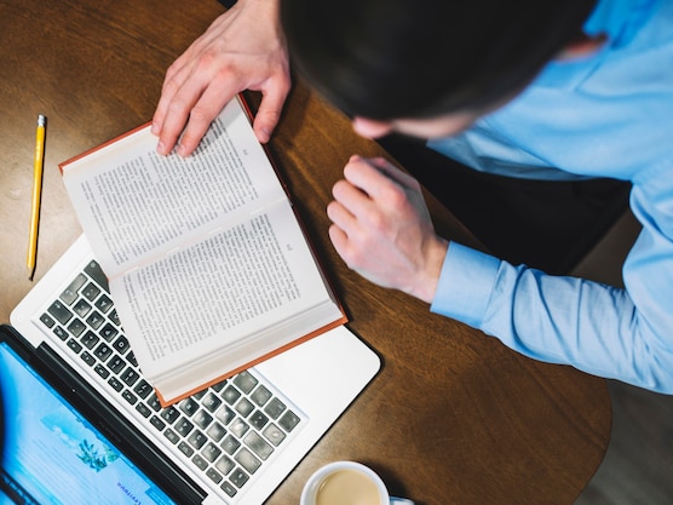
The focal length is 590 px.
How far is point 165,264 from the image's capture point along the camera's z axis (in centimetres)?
75

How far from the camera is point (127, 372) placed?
0.76 m

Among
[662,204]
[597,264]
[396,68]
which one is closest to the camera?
[396,68]

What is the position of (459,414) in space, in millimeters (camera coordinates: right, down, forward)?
(158, 208, 757)

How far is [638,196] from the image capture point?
28.2 inches

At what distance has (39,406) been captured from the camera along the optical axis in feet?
2.34

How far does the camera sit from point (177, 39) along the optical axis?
0.82 meters

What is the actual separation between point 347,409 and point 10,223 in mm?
517

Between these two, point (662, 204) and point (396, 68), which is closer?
point (396, 68)

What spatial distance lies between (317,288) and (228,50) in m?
0.34

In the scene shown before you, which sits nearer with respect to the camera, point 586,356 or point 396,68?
point 396,68

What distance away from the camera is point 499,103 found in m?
0.45

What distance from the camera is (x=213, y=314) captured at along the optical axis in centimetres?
73

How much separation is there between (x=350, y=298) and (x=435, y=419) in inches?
7.5

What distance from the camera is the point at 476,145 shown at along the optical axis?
2.94 feet

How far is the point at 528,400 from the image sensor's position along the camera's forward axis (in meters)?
0.76

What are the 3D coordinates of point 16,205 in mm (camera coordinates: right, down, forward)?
(-435, -64, 794)

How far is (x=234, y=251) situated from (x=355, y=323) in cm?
18

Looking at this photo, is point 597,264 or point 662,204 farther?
point 597,264

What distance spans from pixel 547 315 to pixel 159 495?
53cm

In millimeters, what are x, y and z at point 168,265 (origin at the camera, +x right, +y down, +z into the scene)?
(-214, 17, 748)

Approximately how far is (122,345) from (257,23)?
47 cm

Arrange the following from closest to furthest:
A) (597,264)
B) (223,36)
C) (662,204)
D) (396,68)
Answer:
(396,68) → (662,204) → (223,36) → (597,264)
